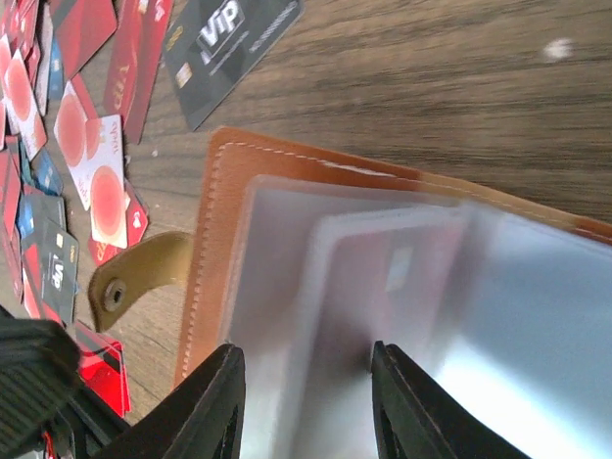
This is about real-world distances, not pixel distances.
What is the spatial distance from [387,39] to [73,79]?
0.844ft

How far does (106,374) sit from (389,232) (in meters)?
0.29

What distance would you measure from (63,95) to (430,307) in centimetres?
31.4

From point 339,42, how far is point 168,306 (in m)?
0.17

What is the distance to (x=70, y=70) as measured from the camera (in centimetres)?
27.8

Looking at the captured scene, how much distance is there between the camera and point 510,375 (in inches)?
4.26

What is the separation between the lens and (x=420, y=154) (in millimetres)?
119

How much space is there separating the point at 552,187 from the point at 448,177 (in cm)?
2.6

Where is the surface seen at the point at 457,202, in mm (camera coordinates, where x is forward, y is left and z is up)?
(106, -42, 8)

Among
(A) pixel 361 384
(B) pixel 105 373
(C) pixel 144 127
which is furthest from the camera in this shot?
(B) pixel 105 373

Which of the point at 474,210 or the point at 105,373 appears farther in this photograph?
the point at 105,373

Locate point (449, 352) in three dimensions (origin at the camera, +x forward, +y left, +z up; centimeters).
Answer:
(11.6, -4.4, -3.8)

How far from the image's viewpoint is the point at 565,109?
0.09 metres

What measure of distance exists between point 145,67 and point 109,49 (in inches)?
1.94

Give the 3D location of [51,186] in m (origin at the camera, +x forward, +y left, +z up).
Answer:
(0.331, 0.225, 0.038)

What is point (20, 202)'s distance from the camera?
1.236 feet

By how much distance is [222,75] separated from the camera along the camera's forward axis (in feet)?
0.56

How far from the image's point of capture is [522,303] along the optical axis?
0.344ft

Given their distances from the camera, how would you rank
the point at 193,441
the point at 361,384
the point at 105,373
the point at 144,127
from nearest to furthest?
the point at 193,441 → the point at 361,384 → the point at 144,127 → the point at 105,373

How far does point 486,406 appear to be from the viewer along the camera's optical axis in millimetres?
113

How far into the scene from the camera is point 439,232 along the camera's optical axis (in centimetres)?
10.1

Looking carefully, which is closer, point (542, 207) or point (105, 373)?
point (542, 207)

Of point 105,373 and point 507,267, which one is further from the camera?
point 105,373
